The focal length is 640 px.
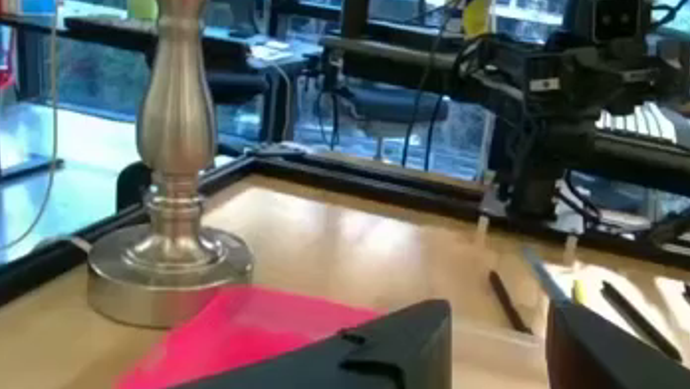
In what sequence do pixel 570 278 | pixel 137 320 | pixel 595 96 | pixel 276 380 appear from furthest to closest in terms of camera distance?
pixel 570 278, pixel 595 96, pixel 137 320, pixel 276 380

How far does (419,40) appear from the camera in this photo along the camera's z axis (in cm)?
124.0

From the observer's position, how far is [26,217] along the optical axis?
2.801 metres

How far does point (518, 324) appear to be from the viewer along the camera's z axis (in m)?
0.555

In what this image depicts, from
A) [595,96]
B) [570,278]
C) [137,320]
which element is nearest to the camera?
[137,320]

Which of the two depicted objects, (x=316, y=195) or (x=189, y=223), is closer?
(x=189, y=223)

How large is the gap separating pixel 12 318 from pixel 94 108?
3.490 metres

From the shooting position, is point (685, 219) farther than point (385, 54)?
No

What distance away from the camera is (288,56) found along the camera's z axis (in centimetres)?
238.4

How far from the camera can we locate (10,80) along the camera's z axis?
3654mm

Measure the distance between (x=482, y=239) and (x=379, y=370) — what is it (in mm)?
691

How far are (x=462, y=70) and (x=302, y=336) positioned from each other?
57.8 cm

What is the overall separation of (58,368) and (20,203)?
2.748 metres

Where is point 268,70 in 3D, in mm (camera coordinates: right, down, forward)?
(-257, -432, 2311)

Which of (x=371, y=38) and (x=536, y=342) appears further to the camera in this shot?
(x=371, y=38)

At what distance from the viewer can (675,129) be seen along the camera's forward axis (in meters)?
1.088

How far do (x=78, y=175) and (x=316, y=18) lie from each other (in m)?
1.471

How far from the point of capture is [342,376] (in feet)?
0.224

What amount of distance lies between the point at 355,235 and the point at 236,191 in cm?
17.5

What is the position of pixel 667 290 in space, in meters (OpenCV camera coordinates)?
(0.354, 0.106, 0.663)

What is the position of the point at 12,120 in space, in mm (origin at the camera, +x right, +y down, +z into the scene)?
(-1771, -397, 3711)

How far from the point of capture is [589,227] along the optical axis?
2.515ft

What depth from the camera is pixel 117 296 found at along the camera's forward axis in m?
0.493
